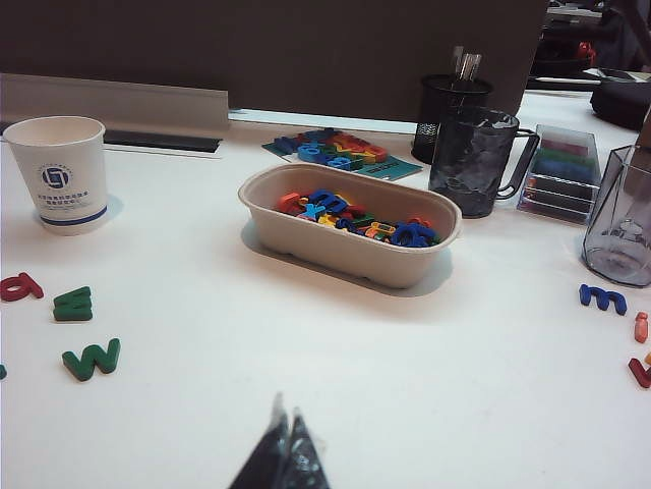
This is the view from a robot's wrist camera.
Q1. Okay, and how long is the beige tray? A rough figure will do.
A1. 7 inches

